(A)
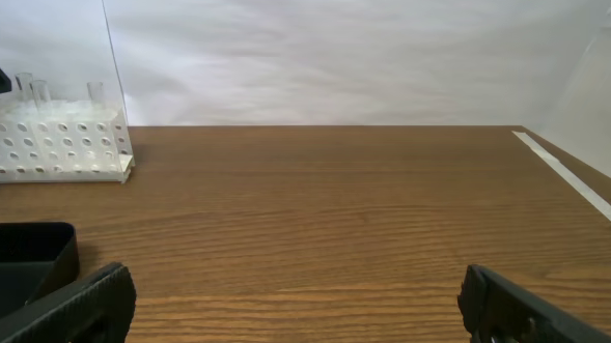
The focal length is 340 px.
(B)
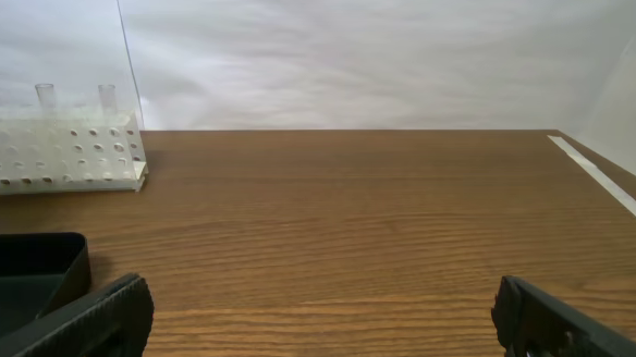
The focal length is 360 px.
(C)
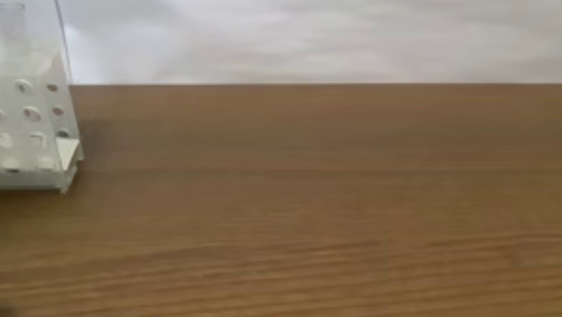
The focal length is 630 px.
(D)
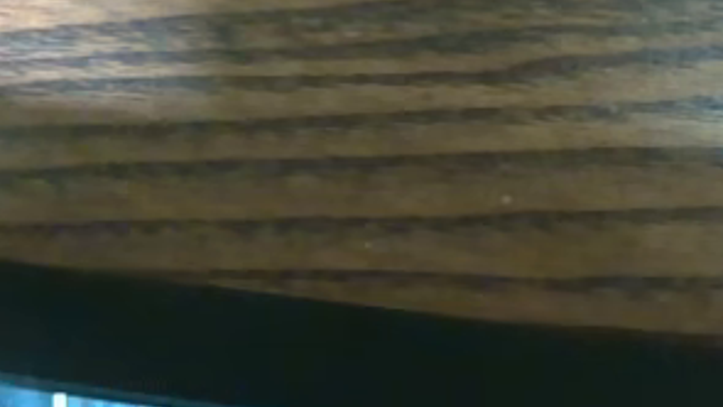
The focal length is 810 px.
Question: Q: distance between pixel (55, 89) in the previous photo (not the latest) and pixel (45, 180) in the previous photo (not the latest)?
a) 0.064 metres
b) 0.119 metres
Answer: a

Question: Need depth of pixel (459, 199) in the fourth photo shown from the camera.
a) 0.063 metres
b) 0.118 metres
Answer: b

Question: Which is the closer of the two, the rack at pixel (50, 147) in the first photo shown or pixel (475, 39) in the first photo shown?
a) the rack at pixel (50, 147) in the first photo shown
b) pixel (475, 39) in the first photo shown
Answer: a

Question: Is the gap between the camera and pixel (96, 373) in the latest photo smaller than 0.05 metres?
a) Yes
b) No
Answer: b

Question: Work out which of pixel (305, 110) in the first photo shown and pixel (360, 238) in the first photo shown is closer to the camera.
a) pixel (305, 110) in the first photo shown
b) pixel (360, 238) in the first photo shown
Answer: b

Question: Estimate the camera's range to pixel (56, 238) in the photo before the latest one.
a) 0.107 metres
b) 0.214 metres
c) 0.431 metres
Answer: c

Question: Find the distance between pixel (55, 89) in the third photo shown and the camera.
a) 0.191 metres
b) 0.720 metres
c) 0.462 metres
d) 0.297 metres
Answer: c

